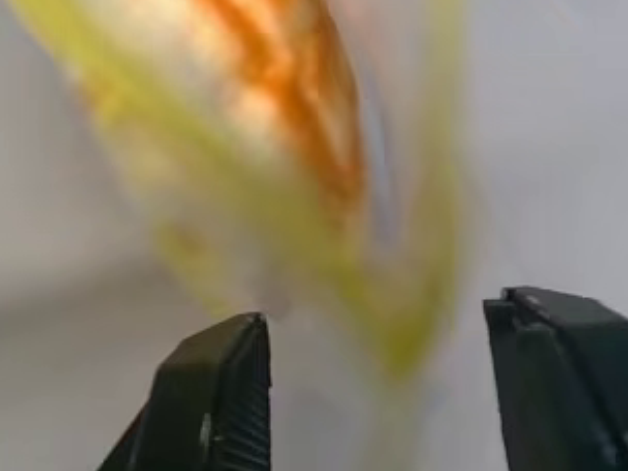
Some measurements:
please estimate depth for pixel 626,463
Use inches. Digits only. 2.5
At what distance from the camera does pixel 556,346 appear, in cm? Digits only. 7.4
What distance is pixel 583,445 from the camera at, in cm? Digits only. 6.6
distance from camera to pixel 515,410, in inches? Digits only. 3.4
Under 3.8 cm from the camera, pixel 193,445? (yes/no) No.
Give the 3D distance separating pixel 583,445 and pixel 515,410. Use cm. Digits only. 1.9
